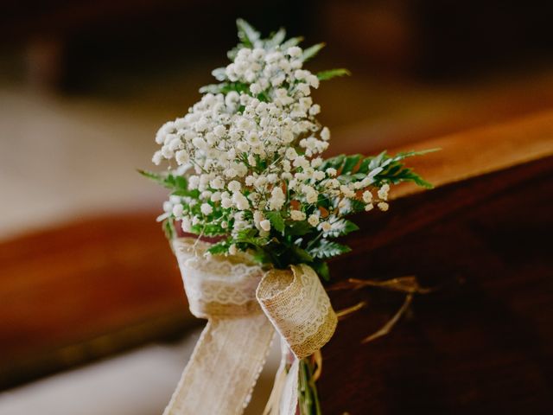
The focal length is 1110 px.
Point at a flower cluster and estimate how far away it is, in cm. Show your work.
Pixel: (266, 161)
Edge pixels: (209, 86), (341, 252)
Apparent span = √((341 − 209)² + (252 − 86)²) = 212 px
True span ≈ 14.4 cm
Distance = focal length × true span / apparent span = 1110 × 14.4 / 212 = 75.4 cm
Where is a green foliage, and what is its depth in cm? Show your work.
Pixel: (326, 206)
Edge pixels: (245, 22), (323, 278)
Apparent span = √((323 − 245)² + (278 − 22)²) = 268 px
True span ≈ 18.5 cm
Distance = focal length × true span / apparent span = 1110 × 18.5 / 268 = 76.6 cm
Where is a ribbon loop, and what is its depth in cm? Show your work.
Pixel: (298, 308)
Edge pixels: (276, 270), (320, 347)
Apparent span = √((320 − 276)² + (347 − 270)²) = 89 px
True span ≈ 6.0 cm
Distance = focal length × true span / apparent span = 1110 × 6.0 / 89 = 74.8 cm
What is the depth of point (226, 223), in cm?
75.9
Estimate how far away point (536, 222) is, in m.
0.933
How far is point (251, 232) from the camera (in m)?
0.743
